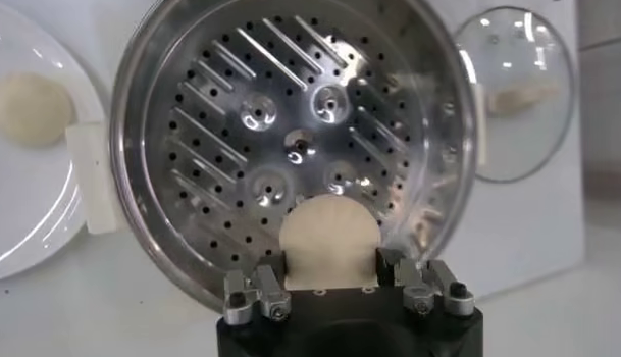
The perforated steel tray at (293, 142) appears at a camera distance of 13.1 in.
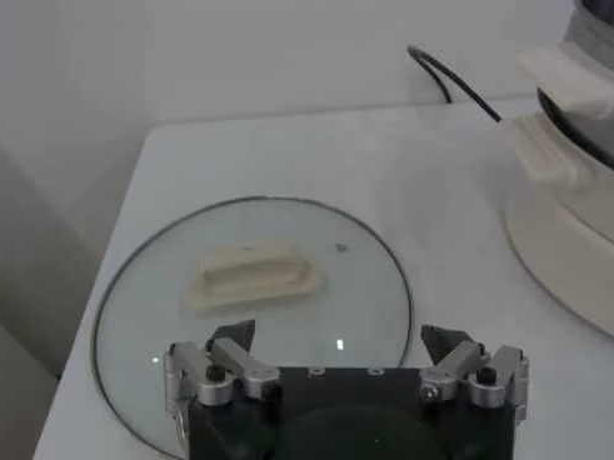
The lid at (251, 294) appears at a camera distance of 13.3 in.
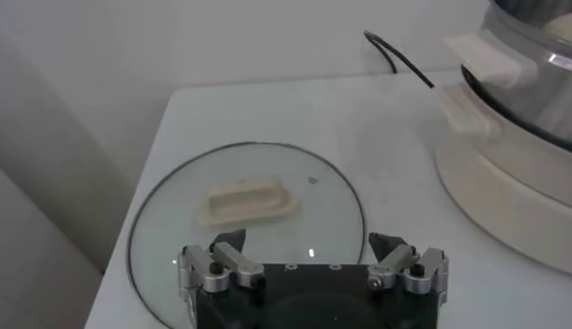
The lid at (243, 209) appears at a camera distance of 13.4 in.
